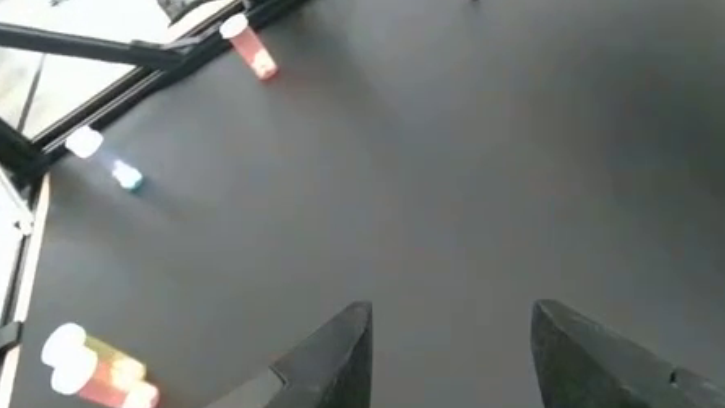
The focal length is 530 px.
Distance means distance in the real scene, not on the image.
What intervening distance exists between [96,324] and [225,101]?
9.92 inches

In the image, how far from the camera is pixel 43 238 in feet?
1.86

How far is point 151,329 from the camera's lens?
1.301 feet

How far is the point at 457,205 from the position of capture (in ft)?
1.08

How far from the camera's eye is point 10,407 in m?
0.42

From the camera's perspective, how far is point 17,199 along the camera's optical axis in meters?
0.60

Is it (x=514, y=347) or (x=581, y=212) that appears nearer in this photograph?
(x=514, y=347)

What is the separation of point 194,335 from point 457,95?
0.847 feet

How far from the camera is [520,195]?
1.022 feet

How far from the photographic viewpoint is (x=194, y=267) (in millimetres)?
418

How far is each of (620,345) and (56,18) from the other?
253.3 centimetres

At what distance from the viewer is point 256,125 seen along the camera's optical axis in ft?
1.65

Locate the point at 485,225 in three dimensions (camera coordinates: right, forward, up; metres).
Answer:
(0.074, 0.311, -0.013)

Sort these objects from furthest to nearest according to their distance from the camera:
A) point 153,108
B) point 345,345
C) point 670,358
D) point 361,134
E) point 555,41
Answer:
point 153,108
point 361,134
point 555,41
point 670,358
point 345,345

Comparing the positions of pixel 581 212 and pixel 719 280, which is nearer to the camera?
pixel 719 280

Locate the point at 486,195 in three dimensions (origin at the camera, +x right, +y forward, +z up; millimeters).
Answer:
(78, 324, 5)

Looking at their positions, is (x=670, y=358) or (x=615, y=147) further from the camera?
(x=615, y=147)

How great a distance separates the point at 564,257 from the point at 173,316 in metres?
0.28

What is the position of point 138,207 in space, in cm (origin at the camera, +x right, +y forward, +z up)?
(-21.1, 51.3, -0.4)

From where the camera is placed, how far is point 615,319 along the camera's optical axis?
241 mm

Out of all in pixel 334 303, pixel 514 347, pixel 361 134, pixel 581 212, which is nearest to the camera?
pixel 514 347

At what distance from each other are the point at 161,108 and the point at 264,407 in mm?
616

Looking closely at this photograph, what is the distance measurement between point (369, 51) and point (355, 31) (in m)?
0.05
